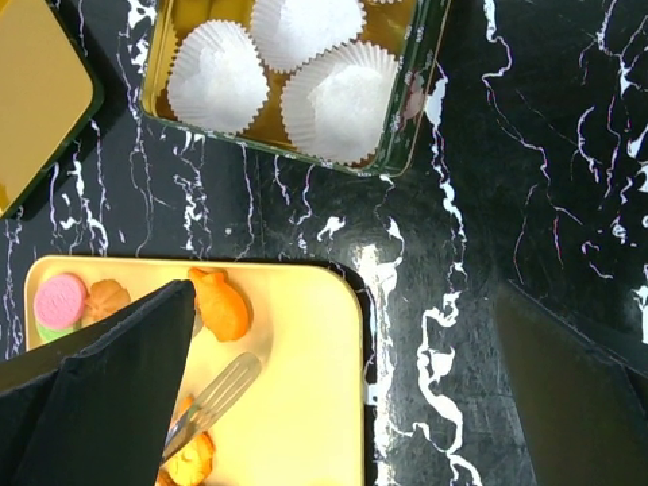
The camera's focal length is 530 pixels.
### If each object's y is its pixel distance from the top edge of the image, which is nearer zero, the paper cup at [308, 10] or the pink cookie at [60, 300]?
The paper cup

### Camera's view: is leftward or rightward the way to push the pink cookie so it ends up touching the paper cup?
Rightward

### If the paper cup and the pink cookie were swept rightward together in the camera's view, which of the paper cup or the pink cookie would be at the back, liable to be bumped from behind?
The pink cookie

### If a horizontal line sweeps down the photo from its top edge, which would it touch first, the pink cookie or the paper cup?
The paper cup

